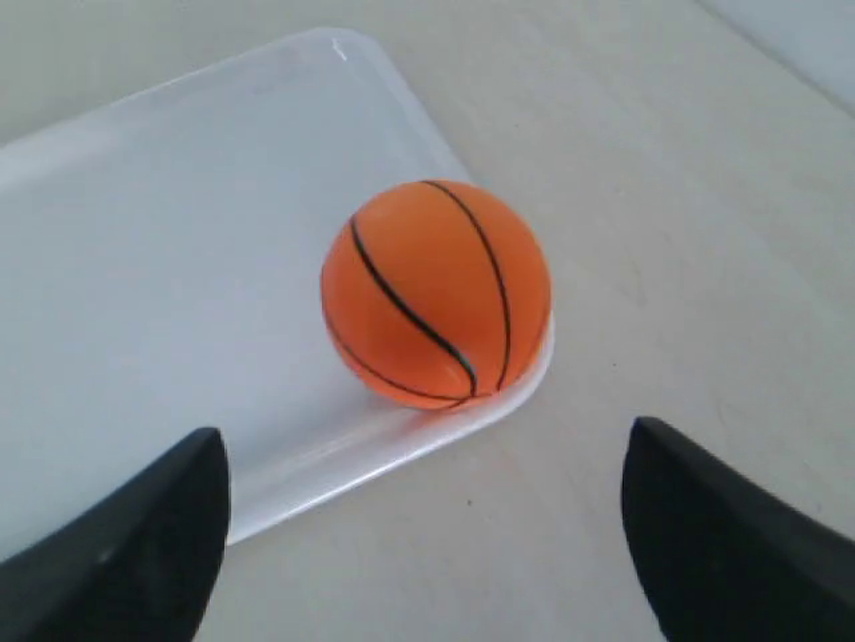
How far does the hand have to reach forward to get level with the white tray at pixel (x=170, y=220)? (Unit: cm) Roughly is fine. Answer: Along the gripper's pointing direction, the white tray at pixel (x=170, y=220) lies ahead of the fingertips by 14 cm.
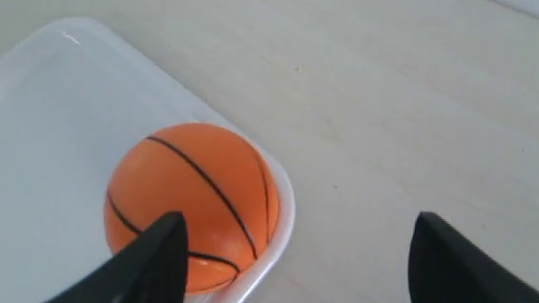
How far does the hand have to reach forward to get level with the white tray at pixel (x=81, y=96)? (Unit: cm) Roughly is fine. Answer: Along the gripper's pointing direction, the white tray at pixel (x=81, y=96) lies ahead of the fingertips by 14 cm.
